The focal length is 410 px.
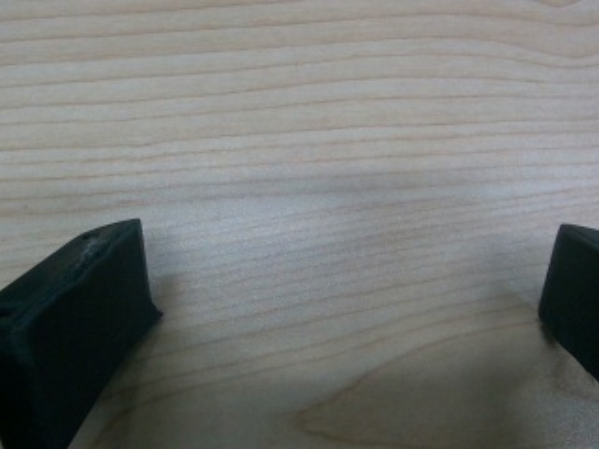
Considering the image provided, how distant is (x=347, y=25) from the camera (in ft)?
0.448

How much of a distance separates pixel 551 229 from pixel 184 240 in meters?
0.095

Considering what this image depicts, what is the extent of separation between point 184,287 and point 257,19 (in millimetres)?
94

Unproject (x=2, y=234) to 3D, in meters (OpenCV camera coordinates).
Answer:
(-0.077, 0.003, 0.106)

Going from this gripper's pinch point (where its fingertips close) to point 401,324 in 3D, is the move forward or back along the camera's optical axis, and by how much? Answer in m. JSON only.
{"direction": "back", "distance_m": 0.019}

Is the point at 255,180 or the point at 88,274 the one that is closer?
the point at 88,274

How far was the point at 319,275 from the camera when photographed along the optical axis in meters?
0.100

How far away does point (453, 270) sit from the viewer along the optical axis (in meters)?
0.100

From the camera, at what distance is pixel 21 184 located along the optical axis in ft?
0.368

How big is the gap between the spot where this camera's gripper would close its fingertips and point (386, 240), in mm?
15

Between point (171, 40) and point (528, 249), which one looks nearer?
point (528, 249)

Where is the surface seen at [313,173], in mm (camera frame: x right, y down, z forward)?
(4, -14, 112)

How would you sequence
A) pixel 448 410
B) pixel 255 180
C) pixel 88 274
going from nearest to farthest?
pixel 88 274
pixel 448 410
pixel 255 180

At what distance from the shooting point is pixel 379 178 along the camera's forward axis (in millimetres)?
111

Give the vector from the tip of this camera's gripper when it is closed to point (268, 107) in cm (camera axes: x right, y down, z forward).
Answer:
(-2.1, -4.3, 0.9)

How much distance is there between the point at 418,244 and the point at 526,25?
0.093m

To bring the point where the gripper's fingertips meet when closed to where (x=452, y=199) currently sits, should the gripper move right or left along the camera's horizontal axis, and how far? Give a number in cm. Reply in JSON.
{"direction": "right", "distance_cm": 2.9}

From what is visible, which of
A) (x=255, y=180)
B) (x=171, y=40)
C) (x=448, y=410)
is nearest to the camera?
(x=448, y=410)

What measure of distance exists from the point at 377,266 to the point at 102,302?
2.41 inches

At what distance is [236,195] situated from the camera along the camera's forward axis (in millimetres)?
109

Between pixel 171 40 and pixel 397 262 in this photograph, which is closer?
pixel 397 262

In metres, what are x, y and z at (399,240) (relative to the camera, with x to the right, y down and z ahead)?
(0.026, 0.004, 0.103)

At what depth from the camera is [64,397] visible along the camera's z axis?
62mm

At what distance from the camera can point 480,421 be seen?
3.39 inches

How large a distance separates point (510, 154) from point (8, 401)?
12.4 cm

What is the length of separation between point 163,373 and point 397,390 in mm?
52

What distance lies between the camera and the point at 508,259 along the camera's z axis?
100 mm
